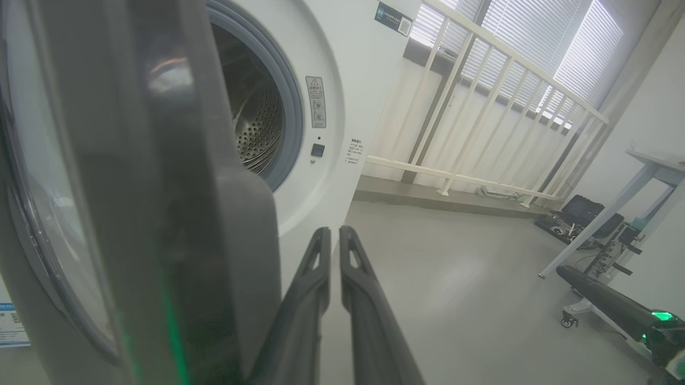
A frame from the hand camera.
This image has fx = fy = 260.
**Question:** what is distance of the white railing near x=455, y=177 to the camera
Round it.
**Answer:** 185 centimetres

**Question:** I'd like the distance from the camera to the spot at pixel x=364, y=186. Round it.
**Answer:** 157 centimetres

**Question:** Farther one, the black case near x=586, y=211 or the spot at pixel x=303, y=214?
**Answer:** The black case near x=586, y=211

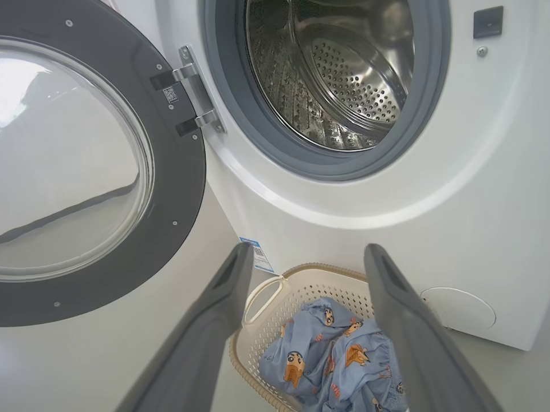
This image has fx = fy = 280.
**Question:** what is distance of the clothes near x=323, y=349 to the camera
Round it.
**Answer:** 43 centimetres

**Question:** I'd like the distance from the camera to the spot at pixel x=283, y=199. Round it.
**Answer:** 52 centimetres

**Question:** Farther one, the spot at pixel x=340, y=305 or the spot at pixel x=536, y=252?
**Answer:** The spot at pixel x=340, y=305

